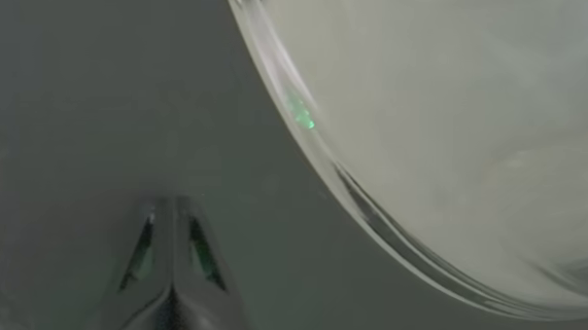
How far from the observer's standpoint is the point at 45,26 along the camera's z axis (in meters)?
0.098

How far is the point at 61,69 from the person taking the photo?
100 millimetres

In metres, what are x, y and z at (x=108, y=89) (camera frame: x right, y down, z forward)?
(-0.041, -0.017, 0.107)

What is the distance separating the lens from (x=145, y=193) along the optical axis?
0.115 m

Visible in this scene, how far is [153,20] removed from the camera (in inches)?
4.47

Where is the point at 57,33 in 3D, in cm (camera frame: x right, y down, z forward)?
(-4.9, -2.8, 9.9)

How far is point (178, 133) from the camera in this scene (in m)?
0.119

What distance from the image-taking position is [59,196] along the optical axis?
0.104 meters

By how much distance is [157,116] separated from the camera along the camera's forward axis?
0.115 meters

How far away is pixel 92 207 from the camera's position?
10.9 cm

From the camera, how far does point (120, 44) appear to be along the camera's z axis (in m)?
0.108
